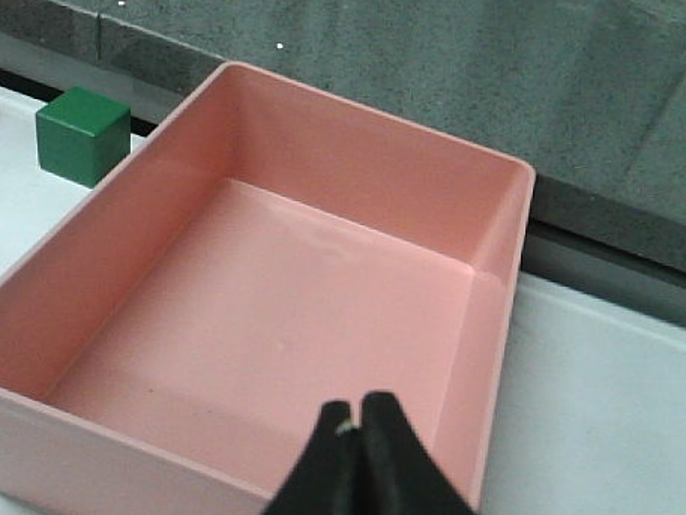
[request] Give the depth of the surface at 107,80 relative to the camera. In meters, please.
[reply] About 0.600 meters.
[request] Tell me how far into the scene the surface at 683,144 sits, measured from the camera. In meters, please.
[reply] About 0.619 meters.
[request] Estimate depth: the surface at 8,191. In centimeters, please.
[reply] About 54.1 centimeters.
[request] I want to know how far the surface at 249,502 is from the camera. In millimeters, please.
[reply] About 302 millimeters.
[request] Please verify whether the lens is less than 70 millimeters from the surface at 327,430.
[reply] Nope.
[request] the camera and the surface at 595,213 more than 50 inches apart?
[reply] Nope.
